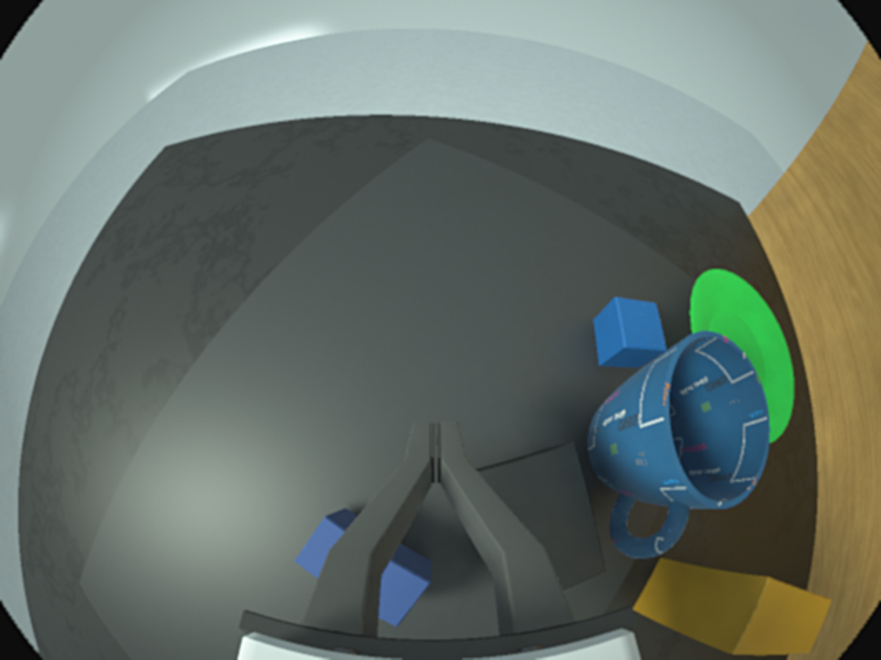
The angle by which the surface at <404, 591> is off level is 0°.
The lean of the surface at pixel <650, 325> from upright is 90°.
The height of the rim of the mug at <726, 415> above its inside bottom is 79 mm.
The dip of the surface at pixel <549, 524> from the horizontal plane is 0°.
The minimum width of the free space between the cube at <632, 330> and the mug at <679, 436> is 12 mm.
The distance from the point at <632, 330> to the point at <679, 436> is 81 mm.
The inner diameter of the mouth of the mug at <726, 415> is 76 mm.
